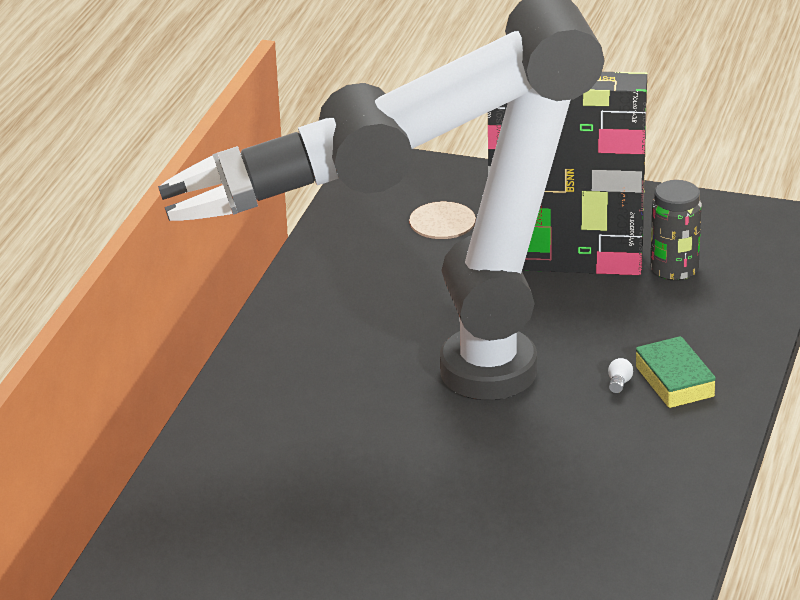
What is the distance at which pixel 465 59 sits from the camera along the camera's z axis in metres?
2.868

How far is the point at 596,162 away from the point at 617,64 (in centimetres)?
186.7

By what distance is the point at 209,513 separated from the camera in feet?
9.522

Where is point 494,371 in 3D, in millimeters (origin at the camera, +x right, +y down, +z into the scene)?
(115, 87, 3059)

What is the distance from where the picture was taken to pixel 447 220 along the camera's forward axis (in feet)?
11.177

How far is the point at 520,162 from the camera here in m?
2.918

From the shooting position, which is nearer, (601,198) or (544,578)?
(544,578)

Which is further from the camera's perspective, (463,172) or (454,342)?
(463,172)

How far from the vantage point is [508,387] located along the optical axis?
10.036 feet

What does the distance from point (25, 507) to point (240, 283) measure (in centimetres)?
70.3

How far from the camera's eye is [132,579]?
2809 mm

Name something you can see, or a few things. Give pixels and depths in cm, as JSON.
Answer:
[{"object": "coaster", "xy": [442, 220], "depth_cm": 340.7}, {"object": "sponge", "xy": [675, 372], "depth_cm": 305.4}]

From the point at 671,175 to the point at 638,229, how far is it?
1444 mm

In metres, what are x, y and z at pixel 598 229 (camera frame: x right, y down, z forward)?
(0.257, -0.091, 3.255)

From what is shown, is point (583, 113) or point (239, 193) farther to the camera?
point (583, 113)

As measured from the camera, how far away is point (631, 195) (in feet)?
10.567

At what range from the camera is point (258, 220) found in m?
3.609

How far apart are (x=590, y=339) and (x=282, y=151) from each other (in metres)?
0.532
